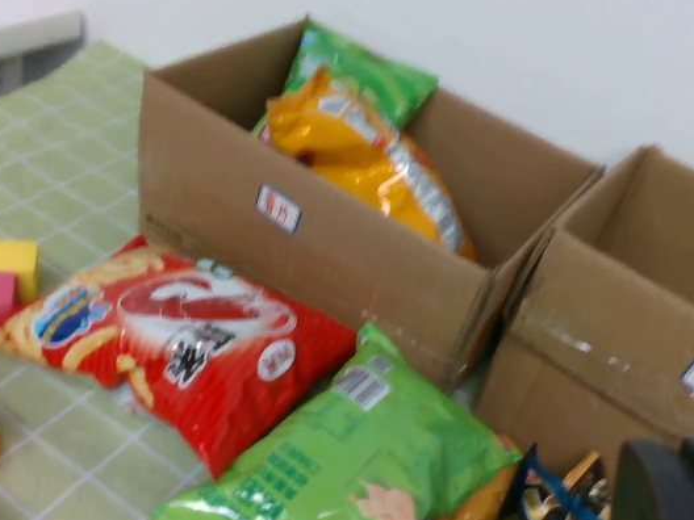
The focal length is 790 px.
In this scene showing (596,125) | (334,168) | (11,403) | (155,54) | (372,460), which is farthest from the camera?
(155,54)

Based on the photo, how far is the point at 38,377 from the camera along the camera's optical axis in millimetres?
547

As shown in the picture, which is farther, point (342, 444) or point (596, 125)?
point (596, 125)

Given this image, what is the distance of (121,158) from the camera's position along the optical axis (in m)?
0.745

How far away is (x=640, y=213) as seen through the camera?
64.7 centimetres

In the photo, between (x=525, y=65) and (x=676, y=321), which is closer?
(x=676, y=321)

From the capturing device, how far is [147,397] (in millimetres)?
484

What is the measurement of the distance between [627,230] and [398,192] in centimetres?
21.0

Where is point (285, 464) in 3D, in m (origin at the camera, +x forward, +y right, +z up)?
(0.458, -0.035, -0.118)

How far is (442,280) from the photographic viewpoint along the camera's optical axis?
0.528 meters

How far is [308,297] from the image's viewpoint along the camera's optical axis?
24.19 inches

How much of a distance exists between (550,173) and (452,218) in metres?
0.144

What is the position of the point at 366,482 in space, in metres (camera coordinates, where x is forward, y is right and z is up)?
(0.457, 0.011, -0.129)

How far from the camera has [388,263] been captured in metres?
0.548

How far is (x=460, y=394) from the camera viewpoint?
617mm

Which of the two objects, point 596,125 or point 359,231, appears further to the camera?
point 596,125

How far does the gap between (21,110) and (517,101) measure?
0.457 m

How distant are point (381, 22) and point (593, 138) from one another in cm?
21.9

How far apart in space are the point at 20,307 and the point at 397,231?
26.0 centimetres

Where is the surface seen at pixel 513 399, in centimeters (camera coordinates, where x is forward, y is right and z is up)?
(58.1, 12.2, -10.3)

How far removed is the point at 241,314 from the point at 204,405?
77mm

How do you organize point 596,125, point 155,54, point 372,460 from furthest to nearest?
point 155,54 → point 596,125 → point 372,460

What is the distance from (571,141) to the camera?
691 mm
